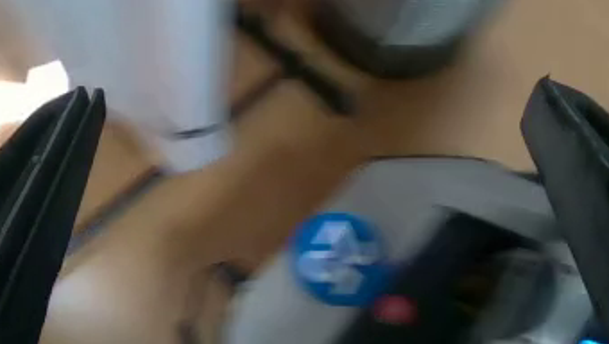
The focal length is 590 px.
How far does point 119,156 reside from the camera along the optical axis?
0.914m

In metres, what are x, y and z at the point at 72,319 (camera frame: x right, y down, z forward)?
(-0.327, 0.207, 0.812)

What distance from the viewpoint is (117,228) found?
0.870m

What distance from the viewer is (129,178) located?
90.3cm

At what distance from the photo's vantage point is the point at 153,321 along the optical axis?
0.828 m

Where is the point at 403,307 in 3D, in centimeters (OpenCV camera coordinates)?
(9.9, 13.5, 60.4)

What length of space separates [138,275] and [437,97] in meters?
0.588

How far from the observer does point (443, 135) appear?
1010 millimetres

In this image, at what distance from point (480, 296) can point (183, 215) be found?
1.522 feet

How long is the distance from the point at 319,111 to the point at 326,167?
0.343 feet

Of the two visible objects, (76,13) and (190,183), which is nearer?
(76,13)

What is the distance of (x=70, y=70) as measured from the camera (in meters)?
0.669

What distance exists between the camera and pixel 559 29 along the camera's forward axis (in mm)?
1133

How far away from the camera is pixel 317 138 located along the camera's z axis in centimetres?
98.1

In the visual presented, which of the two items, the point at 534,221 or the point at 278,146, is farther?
the point at 278,146

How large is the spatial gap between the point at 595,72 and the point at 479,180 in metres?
0.566

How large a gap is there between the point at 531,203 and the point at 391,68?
1.290 feet

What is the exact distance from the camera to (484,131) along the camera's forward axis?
1021mm

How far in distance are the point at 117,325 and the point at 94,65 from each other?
1.252 feet

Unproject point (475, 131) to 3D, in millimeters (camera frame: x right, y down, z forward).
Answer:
(293, -72, 1019)

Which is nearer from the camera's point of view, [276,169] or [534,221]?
[534,221]
